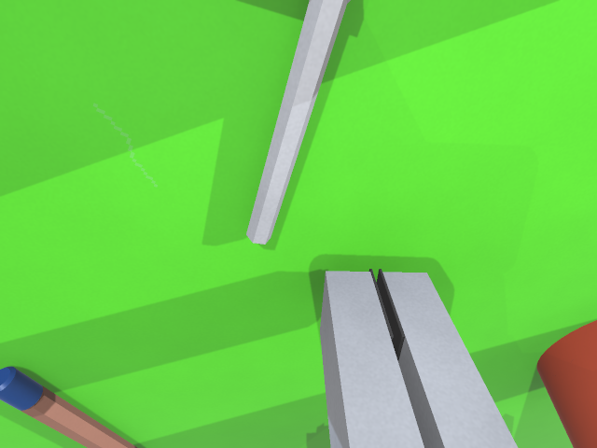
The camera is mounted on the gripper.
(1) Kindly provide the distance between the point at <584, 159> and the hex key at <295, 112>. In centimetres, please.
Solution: 7.6 centimetres
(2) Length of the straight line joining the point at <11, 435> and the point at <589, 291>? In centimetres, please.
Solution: 22.8 centimetres
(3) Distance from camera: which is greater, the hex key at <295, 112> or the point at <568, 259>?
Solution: the point at <568, 259>
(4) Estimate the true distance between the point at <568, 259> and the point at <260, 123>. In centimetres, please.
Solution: 10.8 centimetres
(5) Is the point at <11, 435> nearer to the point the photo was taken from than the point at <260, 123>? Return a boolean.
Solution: false
